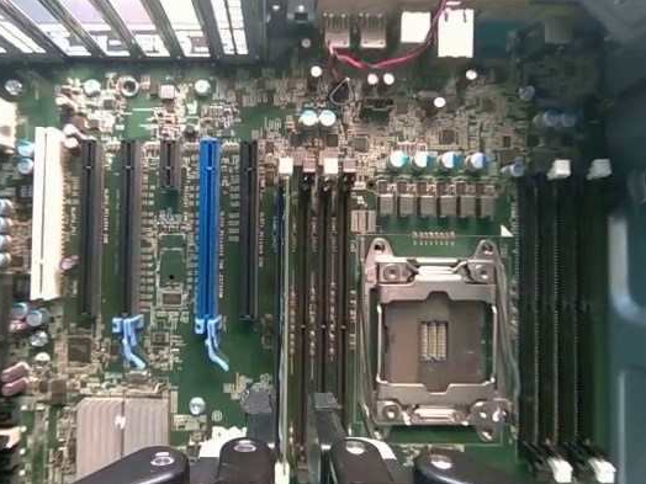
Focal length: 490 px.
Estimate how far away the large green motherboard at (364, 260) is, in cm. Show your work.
Real size ≈ 30.6 cm
Endpoints: (16, 275), (600, 251)
Size in pixels = √((600 − 16)² + (275 − 251)²) = 584 px
Distance = focal length × real size ÷ size in pixels = 490 × 30.6 ÷ 584 = 25.7 cm
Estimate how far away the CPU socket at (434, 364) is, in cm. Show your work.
Real size ≈ 8.5 cm
Endpoints: (433, 425), (437, 258)
Size in pixels = √((437 − 433)² + (425 − 258)²) = 167 px
Distance = focal length × real size ÷ size in pixels = 490 × 8.5 ÷ 167 = 24.9 cm
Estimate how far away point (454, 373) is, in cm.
24.8
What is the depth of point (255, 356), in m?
0.25
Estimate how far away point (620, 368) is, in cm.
24.3
